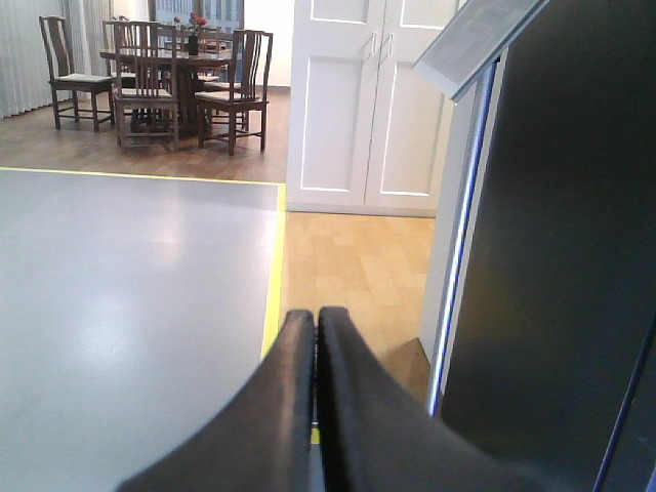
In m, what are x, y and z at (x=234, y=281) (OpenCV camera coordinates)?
(-0.364, 0.257, 2.205)

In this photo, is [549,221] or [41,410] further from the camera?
[41,410]

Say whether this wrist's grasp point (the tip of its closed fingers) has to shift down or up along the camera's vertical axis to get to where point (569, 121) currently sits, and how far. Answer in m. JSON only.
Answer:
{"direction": "up", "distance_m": 0.193}

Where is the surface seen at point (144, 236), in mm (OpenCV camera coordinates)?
(-897, 73, 2626)

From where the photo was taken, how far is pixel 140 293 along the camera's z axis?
6.787ft

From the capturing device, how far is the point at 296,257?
2512 millimetres

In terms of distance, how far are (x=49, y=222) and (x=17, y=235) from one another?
194mm

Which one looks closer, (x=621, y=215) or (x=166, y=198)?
(x=621, y=215)

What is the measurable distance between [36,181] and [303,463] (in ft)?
12.758

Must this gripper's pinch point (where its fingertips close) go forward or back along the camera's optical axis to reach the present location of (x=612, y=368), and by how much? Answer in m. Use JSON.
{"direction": "forward", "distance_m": 0.576}

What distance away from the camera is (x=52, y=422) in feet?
4.585

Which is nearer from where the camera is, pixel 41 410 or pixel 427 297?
pixel 41 410

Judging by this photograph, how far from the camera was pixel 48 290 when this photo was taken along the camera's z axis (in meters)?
2.065

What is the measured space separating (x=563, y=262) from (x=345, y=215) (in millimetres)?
2315

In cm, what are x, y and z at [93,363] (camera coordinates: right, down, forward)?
(-72.1, 45.5, 164.4)

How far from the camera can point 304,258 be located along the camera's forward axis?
250.4cm

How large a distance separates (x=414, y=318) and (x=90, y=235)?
1.689 meters

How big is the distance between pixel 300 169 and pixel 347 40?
2.617 feet

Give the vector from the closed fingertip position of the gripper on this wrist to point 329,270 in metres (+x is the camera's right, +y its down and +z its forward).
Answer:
(0.055, 0.197, 2.279)

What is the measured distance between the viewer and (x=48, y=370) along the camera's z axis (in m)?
1.601

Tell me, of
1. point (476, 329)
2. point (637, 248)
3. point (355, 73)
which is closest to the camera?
point (637, 248)

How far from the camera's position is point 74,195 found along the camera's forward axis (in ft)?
10.522

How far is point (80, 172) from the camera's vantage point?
3.682 m

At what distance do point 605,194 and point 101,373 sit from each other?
4.868 feet

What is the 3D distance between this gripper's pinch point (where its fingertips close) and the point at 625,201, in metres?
0.700

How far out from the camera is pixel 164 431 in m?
1.386

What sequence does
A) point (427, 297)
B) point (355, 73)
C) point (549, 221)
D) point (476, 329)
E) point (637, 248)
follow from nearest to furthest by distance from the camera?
1. point (637, 248)
2. point (549, 221)
3. point (476, 329)
4. point (427, 297)
5. point (355, 73)
